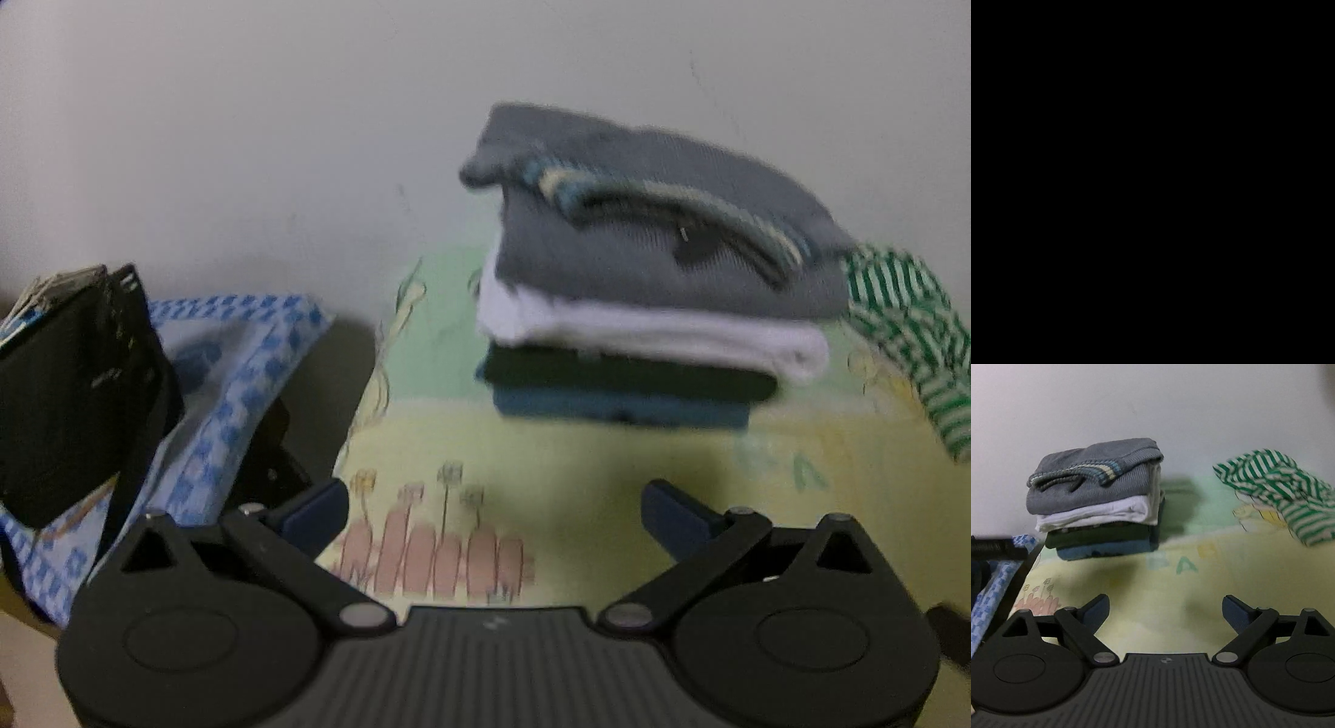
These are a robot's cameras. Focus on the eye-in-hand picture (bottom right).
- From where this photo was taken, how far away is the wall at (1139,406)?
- approximately 41.0 cm
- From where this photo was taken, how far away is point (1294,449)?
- approximately 42.3 cm
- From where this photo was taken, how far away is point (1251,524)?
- approximately 35.2 cm
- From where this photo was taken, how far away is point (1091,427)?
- approximately 44.6 cm
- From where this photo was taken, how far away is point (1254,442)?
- approximately 43.6 cm
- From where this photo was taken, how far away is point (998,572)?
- approximately 46.2 cm
